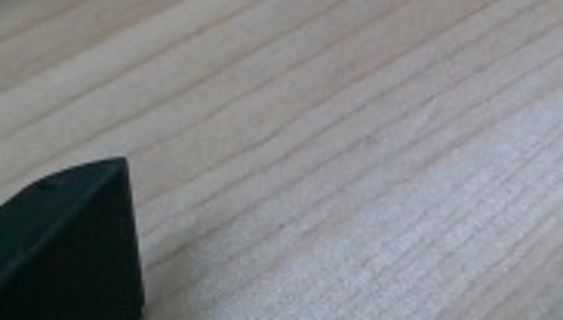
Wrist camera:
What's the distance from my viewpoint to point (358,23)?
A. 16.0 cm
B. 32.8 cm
A.
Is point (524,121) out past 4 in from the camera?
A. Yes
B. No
A.
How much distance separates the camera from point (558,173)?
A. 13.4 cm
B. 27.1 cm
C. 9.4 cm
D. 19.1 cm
A.
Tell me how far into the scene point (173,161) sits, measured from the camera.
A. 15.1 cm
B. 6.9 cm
A.
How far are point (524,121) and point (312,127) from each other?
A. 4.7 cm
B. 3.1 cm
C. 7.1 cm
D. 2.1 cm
A.
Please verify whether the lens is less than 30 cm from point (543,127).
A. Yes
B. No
A.
